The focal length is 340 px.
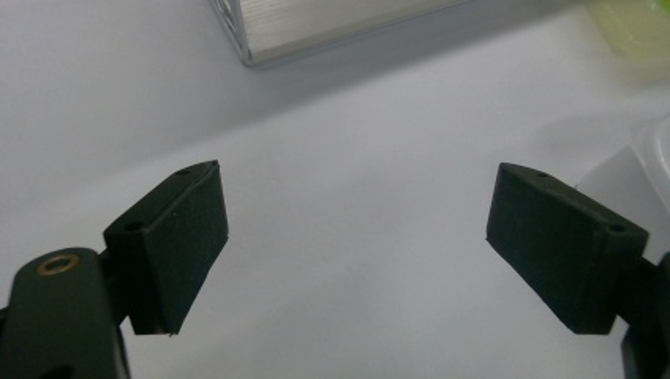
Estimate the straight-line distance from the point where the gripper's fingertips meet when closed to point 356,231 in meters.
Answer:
0.096

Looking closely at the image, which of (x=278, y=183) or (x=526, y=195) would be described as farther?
(x=278, y=183)

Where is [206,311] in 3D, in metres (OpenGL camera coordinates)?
(-0.066, -0.062, -0.174)

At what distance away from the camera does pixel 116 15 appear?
0.257m

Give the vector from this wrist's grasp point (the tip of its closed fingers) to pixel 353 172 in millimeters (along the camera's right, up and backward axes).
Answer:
(7, 6, -108)

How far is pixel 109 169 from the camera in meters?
0.203

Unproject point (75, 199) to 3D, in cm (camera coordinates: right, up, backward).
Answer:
(-14.8, -0.6, -19.3)

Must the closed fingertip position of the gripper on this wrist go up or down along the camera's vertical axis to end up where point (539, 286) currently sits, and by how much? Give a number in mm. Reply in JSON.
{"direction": "down", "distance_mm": 29}

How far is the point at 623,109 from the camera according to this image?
257 millimetres

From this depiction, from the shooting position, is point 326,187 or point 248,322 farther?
point 326,187

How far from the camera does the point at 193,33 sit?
0.256 metres

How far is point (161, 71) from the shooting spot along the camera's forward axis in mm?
238

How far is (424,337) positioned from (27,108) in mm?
276

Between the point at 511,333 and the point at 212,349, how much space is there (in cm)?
15.5

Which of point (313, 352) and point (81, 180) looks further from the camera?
point (81, 180)

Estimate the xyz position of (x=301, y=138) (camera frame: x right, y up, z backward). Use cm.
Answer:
(-2.2, 3.4, -22.4)

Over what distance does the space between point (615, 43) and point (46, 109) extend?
1.427 ft

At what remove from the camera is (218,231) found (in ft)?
0.322

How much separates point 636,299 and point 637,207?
0.429 feet

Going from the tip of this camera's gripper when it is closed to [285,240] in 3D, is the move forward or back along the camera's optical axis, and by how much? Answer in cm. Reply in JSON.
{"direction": "forward", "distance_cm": 8.6}

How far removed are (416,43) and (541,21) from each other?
0.120 m

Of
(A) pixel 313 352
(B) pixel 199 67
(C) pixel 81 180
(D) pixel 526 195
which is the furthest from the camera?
(B) pixel 199 67

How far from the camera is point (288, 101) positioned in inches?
9.29

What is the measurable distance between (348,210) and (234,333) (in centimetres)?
9.0

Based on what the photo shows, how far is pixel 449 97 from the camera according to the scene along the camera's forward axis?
0.819 feet

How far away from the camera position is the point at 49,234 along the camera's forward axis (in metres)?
0.183

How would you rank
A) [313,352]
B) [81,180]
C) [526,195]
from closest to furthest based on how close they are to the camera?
[526,195], [313,352], [81,180]
